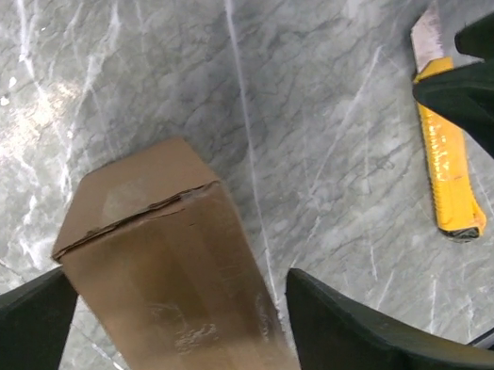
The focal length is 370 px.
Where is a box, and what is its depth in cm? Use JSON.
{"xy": [152, 249], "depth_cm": 11.9}
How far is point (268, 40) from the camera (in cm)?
19.9
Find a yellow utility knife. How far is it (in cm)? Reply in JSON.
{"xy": [459, 216], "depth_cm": 24.5}
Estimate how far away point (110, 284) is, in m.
0.123
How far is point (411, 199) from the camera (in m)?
0.252
